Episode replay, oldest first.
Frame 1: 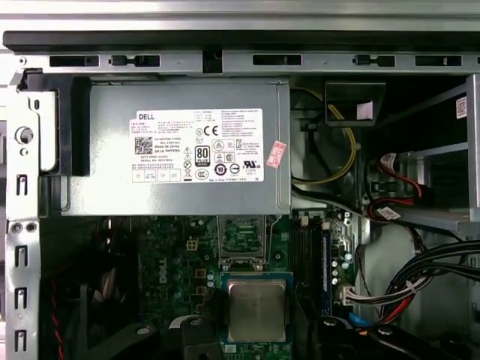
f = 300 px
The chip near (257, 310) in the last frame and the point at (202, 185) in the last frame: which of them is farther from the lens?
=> The point at (202, 185) in the last frame
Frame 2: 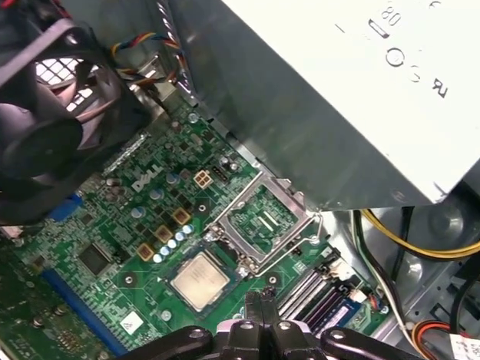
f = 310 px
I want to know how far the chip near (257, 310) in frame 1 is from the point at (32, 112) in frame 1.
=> 159mm
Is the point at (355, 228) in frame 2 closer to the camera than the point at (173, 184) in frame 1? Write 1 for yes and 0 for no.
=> 0
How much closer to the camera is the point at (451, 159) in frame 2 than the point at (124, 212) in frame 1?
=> 79mm
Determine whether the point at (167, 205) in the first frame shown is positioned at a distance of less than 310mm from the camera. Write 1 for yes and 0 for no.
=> 1
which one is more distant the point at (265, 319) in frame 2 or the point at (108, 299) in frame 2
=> The point at (108, 299) in frame 2
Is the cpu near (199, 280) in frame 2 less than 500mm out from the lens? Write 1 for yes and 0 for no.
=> 1
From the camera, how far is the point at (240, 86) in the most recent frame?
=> 147mm
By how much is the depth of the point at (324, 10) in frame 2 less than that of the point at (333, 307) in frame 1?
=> 196mm
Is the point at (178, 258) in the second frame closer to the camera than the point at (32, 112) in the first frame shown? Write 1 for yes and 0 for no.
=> 0
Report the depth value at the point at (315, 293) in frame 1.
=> 304mm
